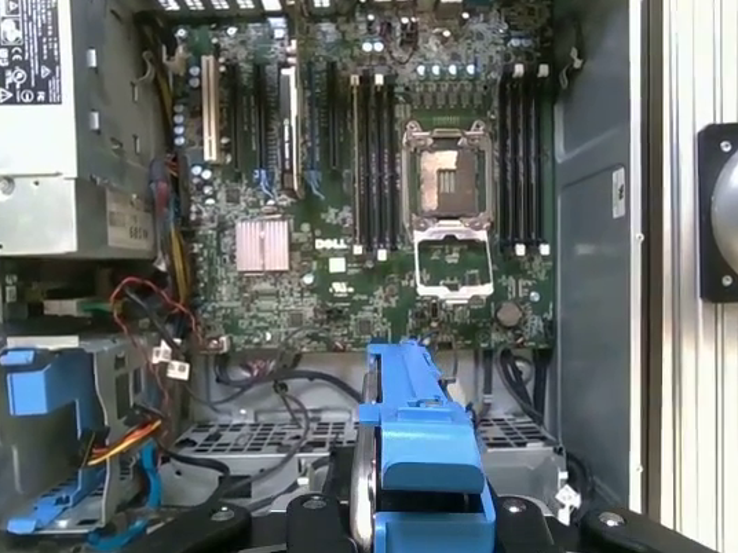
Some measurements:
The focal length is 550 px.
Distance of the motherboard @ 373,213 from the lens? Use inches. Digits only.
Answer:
18.4
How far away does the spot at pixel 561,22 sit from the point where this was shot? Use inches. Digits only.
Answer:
17.9
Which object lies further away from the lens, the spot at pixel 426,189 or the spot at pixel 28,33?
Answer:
spot at pixel 426,189
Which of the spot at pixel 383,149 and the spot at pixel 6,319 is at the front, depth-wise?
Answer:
spot at pixel 6,319
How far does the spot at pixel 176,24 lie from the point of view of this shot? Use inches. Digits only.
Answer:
18.3
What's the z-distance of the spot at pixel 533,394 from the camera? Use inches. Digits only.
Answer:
19.5
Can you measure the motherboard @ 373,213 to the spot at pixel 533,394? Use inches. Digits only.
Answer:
8.6
